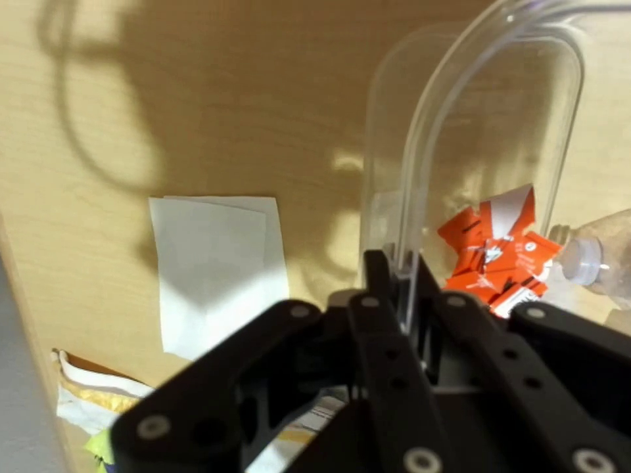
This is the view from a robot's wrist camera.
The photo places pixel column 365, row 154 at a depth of 31 centimeters.
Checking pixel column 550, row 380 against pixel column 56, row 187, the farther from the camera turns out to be pixel column 56, row 187.
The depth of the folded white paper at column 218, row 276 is 38 centimeters.
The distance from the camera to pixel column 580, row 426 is 8 centimeters.
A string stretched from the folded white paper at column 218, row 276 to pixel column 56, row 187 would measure 14 centimeters.
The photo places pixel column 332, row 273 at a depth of 36 centimeters.
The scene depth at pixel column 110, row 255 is 39 centimeters.
